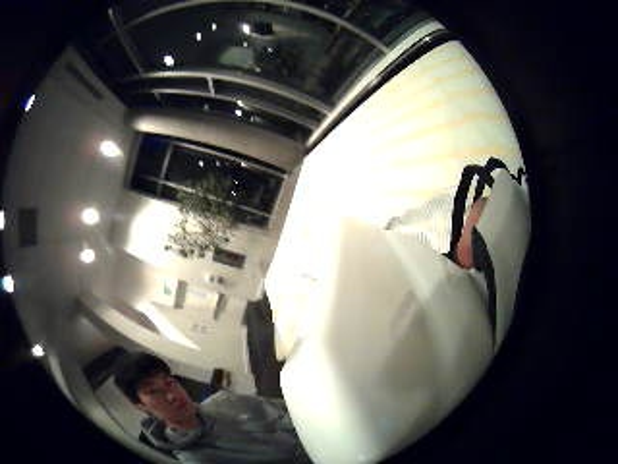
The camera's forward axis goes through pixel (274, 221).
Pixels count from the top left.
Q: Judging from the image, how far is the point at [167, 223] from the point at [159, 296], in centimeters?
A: 193.2 centimeters
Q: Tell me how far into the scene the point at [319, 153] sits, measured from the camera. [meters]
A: 0.749 meters
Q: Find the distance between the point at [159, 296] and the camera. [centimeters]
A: 286.8 centimeters
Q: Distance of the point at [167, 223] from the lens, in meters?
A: 2.788 meters
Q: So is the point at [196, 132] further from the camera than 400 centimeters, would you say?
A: no
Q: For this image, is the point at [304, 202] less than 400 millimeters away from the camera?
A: no
